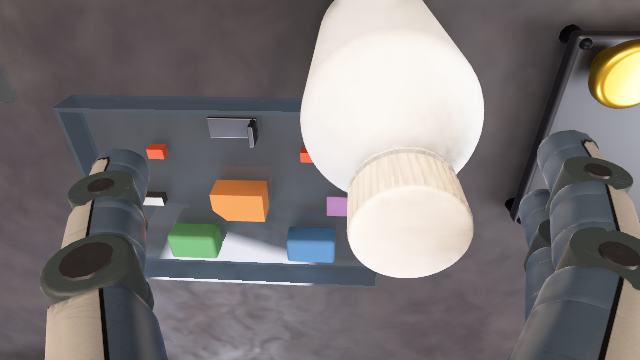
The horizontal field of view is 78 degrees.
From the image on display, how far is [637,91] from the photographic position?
0.208m

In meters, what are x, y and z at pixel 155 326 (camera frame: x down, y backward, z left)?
(0.027, -0.073, 0.030)

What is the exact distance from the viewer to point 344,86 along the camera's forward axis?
13.1 centimetres

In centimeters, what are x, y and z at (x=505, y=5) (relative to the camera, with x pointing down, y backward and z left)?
(-10.3, -23.2, -10.9)

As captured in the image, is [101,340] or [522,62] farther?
[522,62]

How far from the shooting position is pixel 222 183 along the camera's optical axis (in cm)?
31.1

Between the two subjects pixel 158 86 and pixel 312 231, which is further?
pixel 312 231

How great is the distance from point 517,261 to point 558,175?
11.44 inches

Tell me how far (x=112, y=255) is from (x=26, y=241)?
381 mm

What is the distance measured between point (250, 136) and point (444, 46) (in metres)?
0.166

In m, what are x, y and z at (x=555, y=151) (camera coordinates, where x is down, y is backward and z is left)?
(-0.007, -0.101, -0.060)

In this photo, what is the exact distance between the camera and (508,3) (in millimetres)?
232

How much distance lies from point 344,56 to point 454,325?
357 mm

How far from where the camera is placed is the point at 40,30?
258 mm

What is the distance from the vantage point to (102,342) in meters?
0.063

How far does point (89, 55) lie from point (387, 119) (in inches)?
9.33

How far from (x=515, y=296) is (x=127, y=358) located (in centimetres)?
38.9

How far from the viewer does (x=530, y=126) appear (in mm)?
275

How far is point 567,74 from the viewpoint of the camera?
0.234 m

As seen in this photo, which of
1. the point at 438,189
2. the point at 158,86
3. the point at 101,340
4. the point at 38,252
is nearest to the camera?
the point at 101,340

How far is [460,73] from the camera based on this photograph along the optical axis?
13.1 cm

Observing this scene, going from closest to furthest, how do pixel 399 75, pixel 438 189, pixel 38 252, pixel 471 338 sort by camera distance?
1. pixel 438 189
2. pixel 399 75
3. pixel 38 252
4. pixel 471 338
